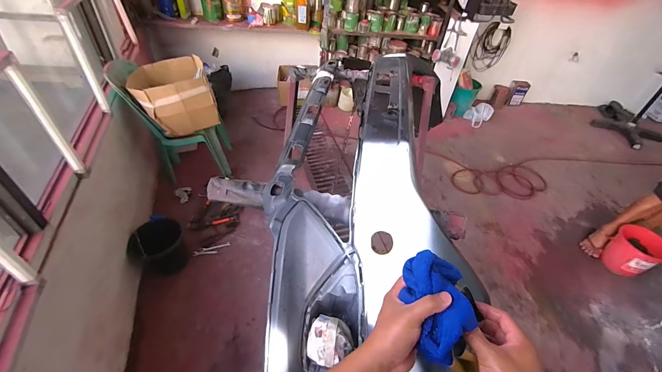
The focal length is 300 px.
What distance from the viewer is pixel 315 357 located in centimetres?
58.6

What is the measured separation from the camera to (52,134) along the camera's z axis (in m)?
1.073

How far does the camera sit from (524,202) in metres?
2.087

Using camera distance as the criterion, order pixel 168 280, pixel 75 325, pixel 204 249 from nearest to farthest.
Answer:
1. pixel 75 325
2. pixel 168 280
3. pixel 204 249

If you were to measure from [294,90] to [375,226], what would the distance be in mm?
807

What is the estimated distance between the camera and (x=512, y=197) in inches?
83.89

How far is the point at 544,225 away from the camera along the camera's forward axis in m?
1.986

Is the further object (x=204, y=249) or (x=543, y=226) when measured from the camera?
(x=543, y=226)

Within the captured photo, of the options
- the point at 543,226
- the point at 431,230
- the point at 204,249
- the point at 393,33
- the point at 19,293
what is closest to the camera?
the point at 431,230

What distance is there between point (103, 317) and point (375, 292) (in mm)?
1267

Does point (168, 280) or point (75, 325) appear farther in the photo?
point (168, 280)

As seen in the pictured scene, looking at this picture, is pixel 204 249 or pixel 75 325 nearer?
pixel 75 325

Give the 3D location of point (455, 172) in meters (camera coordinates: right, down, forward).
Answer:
(0.981, -0.109, 2.341)

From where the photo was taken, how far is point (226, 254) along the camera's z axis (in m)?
1.810

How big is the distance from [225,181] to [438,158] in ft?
6.691

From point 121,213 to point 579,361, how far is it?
232.7 cm

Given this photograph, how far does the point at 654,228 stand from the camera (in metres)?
1.940

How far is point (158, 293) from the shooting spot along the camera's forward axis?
1.562 m

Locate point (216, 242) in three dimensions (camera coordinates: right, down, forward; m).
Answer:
(-0.722, 0.355, 1.884)

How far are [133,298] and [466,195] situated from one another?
2175 mm

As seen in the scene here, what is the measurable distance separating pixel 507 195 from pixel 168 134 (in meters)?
2.337

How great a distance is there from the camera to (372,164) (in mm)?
664

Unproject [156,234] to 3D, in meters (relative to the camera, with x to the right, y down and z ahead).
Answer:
(-0.912, 0.252, 1.554)
